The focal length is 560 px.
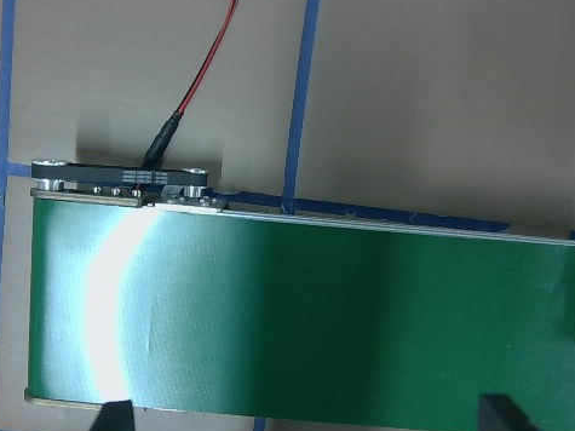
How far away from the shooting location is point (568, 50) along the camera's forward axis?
1.514ft

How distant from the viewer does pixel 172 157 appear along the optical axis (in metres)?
0.459

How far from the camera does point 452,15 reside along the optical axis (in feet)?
1.485

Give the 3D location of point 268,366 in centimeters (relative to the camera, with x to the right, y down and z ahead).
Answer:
(-1.4, 11.1, 41.5)

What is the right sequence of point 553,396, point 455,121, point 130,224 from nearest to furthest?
point 130,224 → point 553,396 → point 455,121

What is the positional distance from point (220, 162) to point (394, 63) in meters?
0.161

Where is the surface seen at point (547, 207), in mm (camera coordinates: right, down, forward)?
(217, -7, 480)

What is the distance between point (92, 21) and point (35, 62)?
57 mm

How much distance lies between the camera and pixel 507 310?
41.9 cm

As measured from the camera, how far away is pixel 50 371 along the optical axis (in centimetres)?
40.8

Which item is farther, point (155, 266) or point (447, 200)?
point (447, 200)

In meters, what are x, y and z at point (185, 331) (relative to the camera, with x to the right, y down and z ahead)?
(-0.074, 0.085, 0.408)

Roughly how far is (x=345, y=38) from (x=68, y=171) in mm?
238

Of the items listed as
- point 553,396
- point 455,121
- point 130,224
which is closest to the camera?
point 130,224

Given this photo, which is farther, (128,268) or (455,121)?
(455,121)

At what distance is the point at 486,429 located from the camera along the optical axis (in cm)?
14.3

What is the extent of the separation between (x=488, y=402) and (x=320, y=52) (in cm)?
35.8

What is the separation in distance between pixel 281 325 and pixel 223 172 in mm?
136

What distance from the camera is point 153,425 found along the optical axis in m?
0.495

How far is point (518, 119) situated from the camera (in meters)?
0.468

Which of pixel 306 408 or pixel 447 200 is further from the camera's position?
pixel 447 200

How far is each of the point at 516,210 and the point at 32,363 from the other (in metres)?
0.403

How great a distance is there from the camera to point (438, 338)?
0.418m
